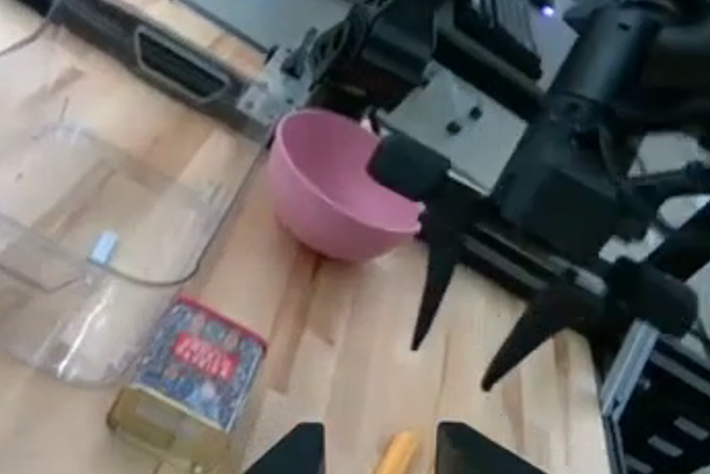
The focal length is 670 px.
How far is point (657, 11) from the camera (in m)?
0.329
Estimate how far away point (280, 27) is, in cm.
292.1
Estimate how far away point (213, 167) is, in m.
0.585
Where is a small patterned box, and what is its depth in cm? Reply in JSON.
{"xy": [180, 407], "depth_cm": 35.4}
